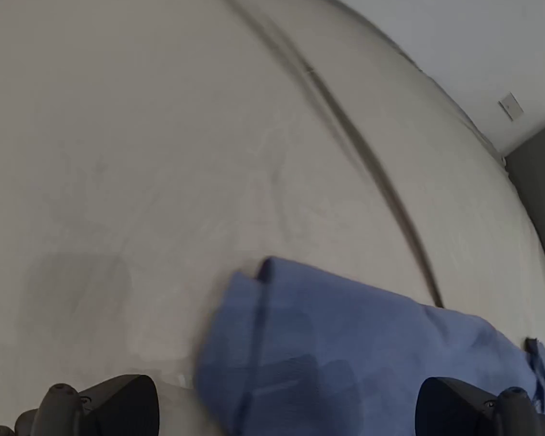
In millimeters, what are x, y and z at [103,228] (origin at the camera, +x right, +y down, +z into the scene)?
(-83, 3, 119)

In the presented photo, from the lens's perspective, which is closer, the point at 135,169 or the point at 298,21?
the point at 135,169

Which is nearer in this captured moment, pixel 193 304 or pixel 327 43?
pixel 193 304

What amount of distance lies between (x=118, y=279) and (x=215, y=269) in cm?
4.9

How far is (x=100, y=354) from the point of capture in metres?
0.090

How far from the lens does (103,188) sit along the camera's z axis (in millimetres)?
129

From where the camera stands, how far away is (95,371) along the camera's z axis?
8.5 centimetres

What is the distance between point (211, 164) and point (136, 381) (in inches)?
5.15

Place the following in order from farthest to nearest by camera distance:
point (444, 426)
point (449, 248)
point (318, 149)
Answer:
point (449, 248) > point (318, 149) > point (444, 426)

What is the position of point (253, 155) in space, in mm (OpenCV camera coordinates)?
(-13, -44, 191)

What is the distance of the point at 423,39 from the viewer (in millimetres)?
963

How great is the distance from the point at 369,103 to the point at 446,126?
40.9 cm

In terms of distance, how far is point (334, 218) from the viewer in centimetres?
19.5

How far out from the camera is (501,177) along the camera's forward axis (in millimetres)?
842

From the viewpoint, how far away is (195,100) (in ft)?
0.647

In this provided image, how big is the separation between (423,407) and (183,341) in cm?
10.5

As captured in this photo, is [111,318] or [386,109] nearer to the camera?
[111,318]

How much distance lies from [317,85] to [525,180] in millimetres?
1542

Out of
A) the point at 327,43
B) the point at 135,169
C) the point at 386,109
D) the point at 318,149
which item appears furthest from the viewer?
the point at 327,43

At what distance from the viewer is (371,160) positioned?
266 millimetres

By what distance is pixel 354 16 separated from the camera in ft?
3.054

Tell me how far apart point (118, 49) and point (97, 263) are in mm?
202

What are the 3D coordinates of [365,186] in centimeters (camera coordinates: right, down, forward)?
(8.2, -3.0, 23.6)
